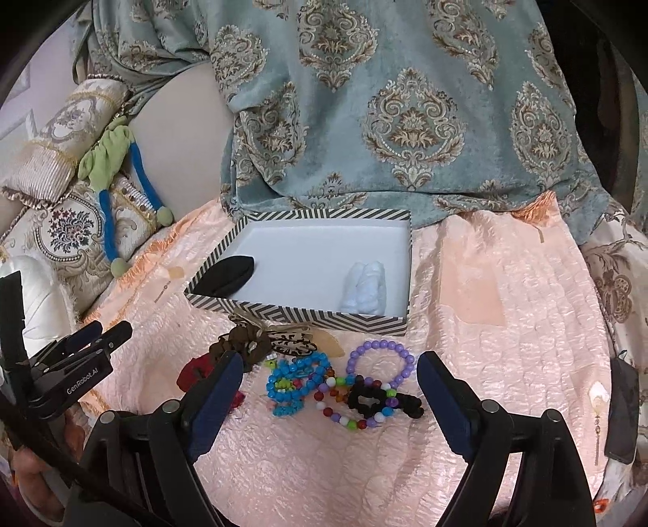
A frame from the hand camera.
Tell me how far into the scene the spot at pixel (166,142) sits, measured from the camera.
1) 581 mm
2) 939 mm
1) 581 mm
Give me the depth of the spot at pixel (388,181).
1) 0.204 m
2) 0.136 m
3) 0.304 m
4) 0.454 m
4) 0.454 m
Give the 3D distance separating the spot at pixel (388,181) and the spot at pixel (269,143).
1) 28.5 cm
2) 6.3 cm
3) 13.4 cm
1) 28.5 cm
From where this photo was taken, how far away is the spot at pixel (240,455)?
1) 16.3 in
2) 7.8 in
2) 7.8 in
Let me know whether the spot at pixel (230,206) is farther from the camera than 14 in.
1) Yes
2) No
1) Yes
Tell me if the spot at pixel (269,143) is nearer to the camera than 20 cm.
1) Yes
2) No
2) No
